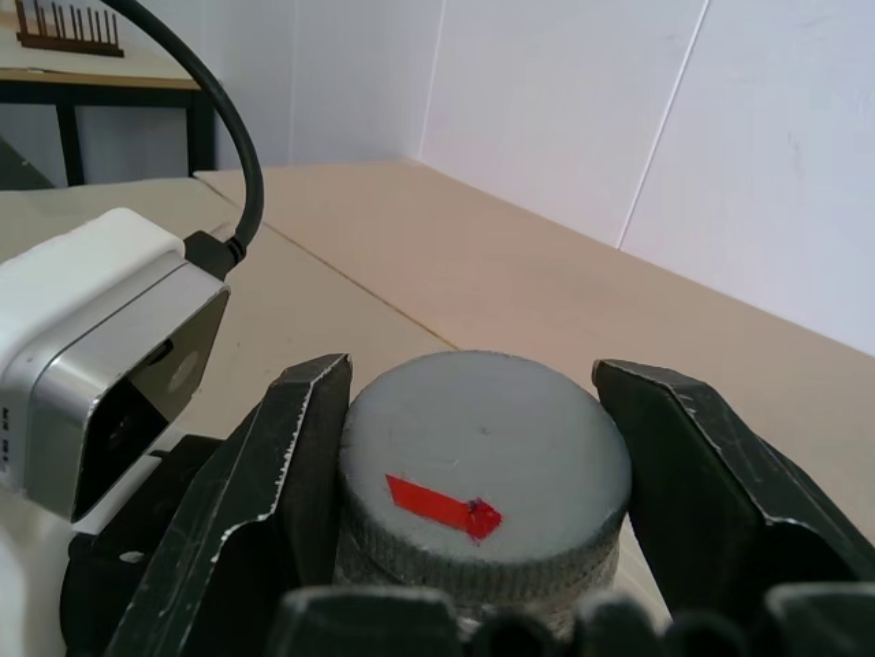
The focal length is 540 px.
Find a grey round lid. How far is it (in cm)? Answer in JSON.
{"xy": [496, 430], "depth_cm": 8.6}
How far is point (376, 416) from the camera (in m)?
0.087
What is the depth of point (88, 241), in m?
0.103
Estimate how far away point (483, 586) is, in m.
0.066
